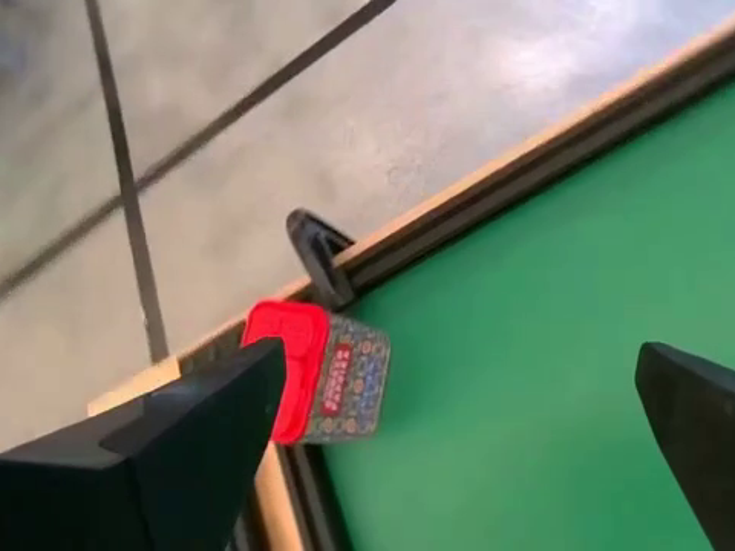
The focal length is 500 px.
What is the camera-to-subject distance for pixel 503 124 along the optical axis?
1.17 m

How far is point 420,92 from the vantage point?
4.316 ft

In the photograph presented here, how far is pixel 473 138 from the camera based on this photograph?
119.5 centimetres

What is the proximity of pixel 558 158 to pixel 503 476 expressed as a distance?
7.13 inches

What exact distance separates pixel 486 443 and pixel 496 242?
0.12 meters

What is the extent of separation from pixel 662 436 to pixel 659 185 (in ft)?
0.71

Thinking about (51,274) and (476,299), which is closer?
(476,299)

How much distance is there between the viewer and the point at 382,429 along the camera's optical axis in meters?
0.30

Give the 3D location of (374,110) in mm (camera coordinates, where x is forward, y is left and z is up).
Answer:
(1367, -22, 452)

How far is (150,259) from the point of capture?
1.63 m

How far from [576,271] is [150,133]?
184.9 centimetres

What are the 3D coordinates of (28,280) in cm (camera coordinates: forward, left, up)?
(192.6, 125.1, -2.0)

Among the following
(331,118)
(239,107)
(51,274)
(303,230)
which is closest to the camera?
(303,230)

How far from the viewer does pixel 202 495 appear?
7.8cm

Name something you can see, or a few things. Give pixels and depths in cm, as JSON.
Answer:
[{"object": "red box", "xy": [319, 392], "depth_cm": 23.9}]

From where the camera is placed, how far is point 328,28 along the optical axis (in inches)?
60.97

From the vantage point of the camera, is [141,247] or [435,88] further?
[141,247]

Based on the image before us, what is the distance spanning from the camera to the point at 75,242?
1848mm
